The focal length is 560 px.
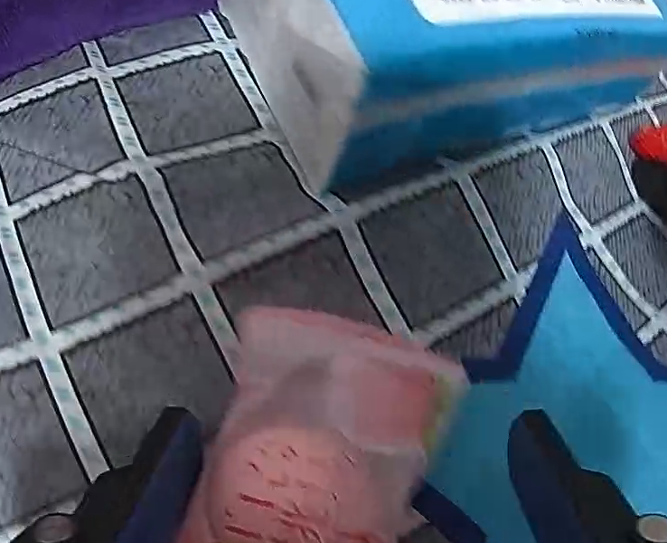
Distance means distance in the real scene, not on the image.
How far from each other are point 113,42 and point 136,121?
0.04m

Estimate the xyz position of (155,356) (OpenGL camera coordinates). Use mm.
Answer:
(-42, -20, -126)

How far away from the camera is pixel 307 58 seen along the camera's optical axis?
0.430ft

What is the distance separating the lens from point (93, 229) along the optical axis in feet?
0.44

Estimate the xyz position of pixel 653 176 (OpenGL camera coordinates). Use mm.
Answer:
(127, 38, -192)

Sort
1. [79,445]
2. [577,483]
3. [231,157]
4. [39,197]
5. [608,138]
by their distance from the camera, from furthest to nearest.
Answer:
[608,138] > [231,157] > [39,197] > [79,445] > [577,483]

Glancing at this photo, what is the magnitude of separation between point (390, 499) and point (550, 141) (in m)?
0.14

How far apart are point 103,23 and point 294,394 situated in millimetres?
132

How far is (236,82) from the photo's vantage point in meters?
0.17

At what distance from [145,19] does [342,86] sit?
90mm

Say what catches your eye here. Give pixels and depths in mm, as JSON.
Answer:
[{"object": "pink snack packet", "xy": [315, 489], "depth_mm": 101}]

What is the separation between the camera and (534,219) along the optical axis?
175 mm

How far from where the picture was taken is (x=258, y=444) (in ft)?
0.34

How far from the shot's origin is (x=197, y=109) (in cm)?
16.0

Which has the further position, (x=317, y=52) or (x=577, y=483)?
(x=317, y=52)

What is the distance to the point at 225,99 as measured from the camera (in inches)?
6.47

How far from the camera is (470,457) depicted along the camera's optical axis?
132mm

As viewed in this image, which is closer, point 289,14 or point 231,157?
point 289,14
